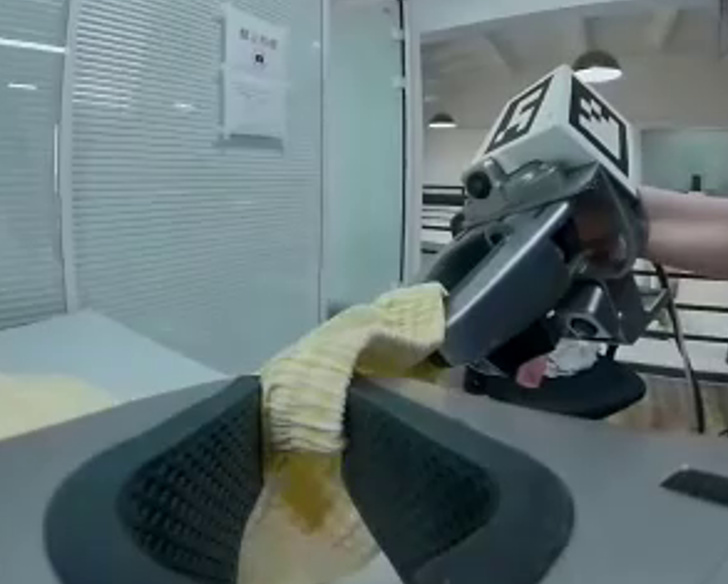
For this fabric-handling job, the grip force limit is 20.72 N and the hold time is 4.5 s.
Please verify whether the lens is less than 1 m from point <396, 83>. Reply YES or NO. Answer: NO
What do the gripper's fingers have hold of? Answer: They are holding a yellow and cream piece of fabric with a ribbed, gathered section.
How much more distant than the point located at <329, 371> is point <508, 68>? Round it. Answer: 3.79 m
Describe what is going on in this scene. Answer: A yellow and cream piece of fabric with a gathered, ribbed part is stretched between dark gripper fingers in the foreground and a second gripper device with black-and-white markers on it. An arm reaches in from the right behind that second device. Behind them are a glass partition with blinds, a paper notice, and a room with hanging lamps.
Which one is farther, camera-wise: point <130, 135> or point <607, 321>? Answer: Point <130, 135>
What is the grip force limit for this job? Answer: The grip force limit is 20.72 N.
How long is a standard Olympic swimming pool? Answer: 50 metres
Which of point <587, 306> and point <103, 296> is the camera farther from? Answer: Point <103, 296>
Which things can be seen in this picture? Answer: There is yellow fabric, dark gripper fingers, a second gripper with marker patterns, part of an arm, a glass partition with blinds, a paper notice, a dark seat and hanging lamps.
